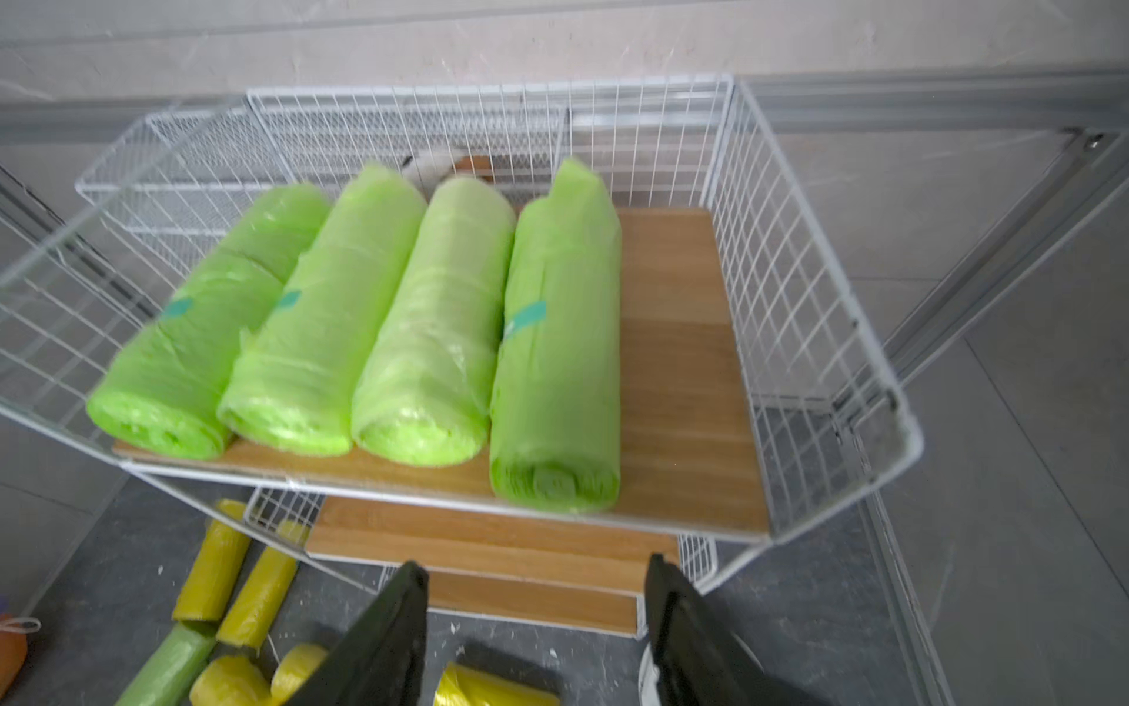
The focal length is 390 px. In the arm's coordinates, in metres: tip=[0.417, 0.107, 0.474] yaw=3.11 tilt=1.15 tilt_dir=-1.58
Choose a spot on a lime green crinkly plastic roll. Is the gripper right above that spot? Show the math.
Lime green crinkly plastic roll: pixel (284, 405)
Where the gripper would land: (565, 673)
Gap right in the picture ≈ -0.098 m
Gap up in the picture ≈ 0.057 m
Picture right, in the arm's axes = (cos(yaw), sin(yaw)) = (cos(3.11), sin(3.11)) = (-1.000, 0.032)
Picture up, in the arm's axes = (-sin(yaw), cos(yaw)) = (-0.032, -1.000)
Move = gap right * picture right + gap up * picture up = -0.098 * (-1.000, 0.032) + 0.057 * (-0.032, -1.000) = (0.096, -0.060) m
Goal = tip + move = (0.417, 0.107) + (0.096, -0.060) = (0.513, 0.047) m
Distance to move = sqrt(0.096^2 + (-0.060)^2) = 0.113 m
Lined up (within 0.02 m)? 0.113 >= 0.02, so no
